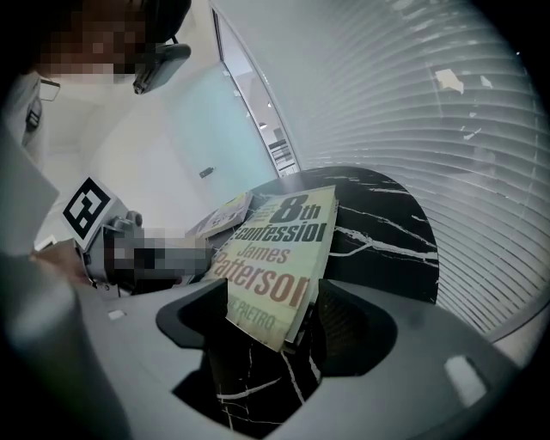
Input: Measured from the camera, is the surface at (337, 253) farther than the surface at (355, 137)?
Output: No.
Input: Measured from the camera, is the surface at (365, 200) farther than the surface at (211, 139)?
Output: No.
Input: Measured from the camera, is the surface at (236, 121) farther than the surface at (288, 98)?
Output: Yes.
